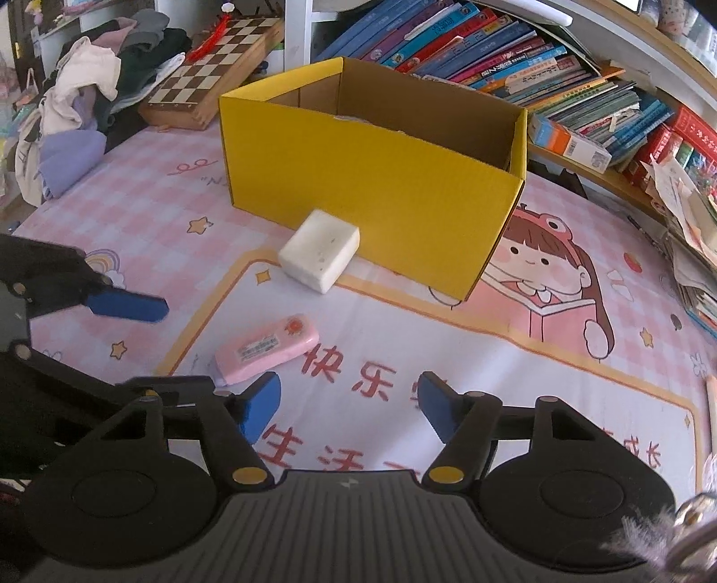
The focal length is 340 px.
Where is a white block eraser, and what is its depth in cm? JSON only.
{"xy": [325, 243], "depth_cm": 24.0}
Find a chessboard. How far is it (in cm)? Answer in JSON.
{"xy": [187, 100], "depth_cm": 39.6}
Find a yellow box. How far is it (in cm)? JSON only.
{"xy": [424, 185], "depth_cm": 20.4}
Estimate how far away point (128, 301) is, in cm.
16.5
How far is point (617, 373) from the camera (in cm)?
22.7
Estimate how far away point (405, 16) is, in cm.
40.2
